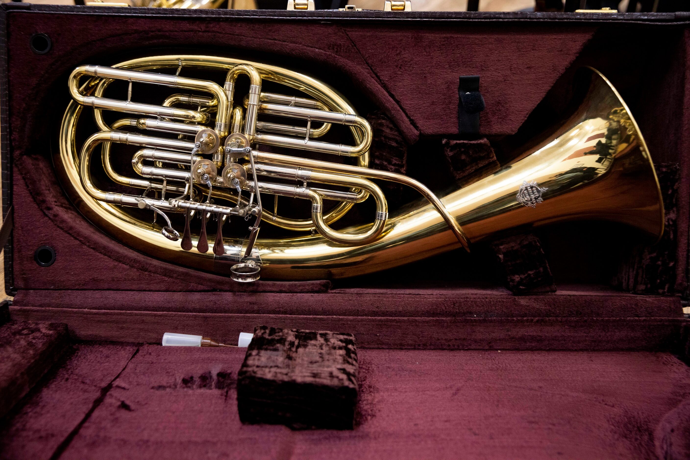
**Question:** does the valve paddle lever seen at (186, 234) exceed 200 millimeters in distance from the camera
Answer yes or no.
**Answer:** yes

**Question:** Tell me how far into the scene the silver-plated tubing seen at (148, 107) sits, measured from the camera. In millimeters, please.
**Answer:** 591

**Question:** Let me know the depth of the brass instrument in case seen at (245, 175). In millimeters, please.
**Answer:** 558

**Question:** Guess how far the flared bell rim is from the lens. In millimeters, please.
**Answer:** 555

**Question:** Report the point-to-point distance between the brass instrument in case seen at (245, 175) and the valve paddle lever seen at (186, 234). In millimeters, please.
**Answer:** 103

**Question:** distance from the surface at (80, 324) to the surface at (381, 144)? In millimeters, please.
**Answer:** 477

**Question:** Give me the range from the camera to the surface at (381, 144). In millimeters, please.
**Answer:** 624

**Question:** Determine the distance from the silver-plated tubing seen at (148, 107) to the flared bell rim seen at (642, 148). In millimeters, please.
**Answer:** 639

